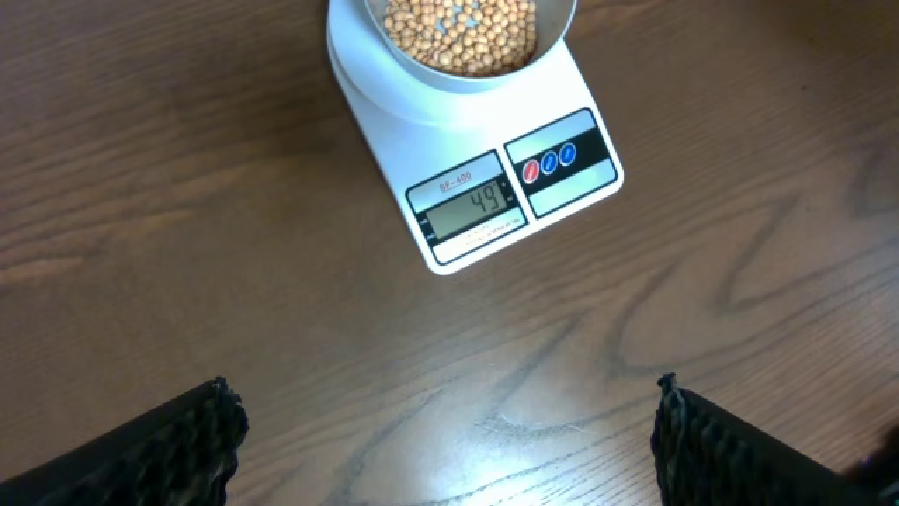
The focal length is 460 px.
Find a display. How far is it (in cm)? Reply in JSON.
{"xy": [475, 204], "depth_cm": 30.3}
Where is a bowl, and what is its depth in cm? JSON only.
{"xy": [551, 27], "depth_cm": 26.5}
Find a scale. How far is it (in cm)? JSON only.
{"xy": [497, 159], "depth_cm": 30.4}
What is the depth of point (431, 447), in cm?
30.7
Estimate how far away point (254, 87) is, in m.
0.310
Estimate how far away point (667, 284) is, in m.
0.334
